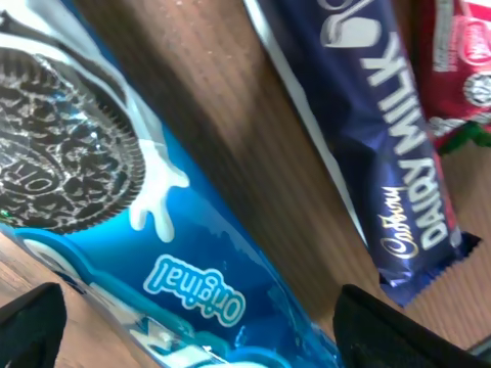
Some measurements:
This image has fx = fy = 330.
<question>From the fingertips, how would one move along the gripper's axes to arrive at the purple Dairy Milk chocolate bar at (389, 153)? Report lengths in millimetres.</question>
<answer>I'd say 54 mm to the right, 40 mm up and 15 mm forward.</answer>
<question>How should the TCP move, along its own three axes, to reach the glossy blue Oreo biscuit packet? Report lengths in millimetres.</question>
<answer>Shift 4 mm to the left, 26 mm up and 12 mm back.</answer>
